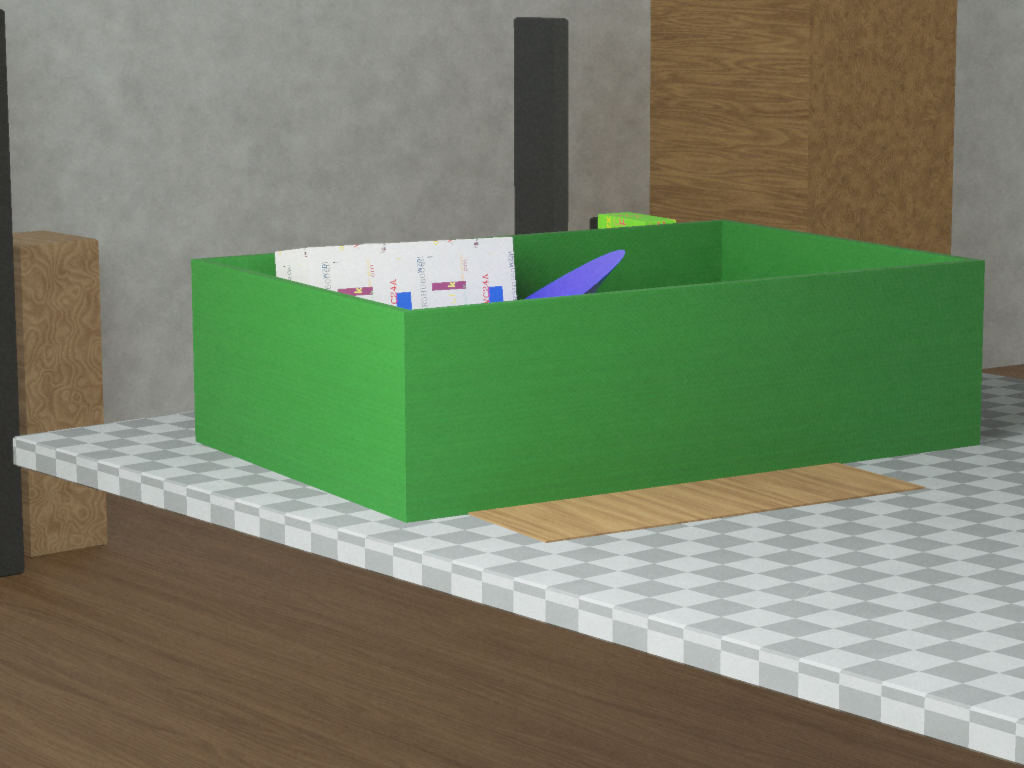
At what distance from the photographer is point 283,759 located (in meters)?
3.59

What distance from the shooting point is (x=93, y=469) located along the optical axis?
2394 mm

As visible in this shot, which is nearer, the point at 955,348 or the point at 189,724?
the point at 955,348

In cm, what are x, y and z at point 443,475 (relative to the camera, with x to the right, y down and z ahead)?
(-5.5, 7.3, 214.6)

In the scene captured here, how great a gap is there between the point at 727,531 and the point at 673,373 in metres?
0.20

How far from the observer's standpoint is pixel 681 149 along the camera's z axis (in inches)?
219.57

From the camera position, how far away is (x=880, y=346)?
7.754 ft

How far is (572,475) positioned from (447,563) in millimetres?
229

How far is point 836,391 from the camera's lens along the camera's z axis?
2345 mm

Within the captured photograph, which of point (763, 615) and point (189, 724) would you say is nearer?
point (763, 615)

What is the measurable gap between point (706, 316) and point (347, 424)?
31.8 cm

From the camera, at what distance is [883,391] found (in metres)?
2.37

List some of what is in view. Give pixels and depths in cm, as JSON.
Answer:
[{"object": "box", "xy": [409, 271], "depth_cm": 243.9}]

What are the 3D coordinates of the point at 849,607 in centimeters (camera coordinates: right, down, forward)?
(23.6, 15.6, 186.8)

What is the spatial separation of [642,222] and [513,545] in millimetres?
719

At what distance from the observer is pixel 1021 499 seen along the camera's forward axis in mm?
2213

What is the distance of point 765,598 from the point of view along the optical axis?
1893 mm
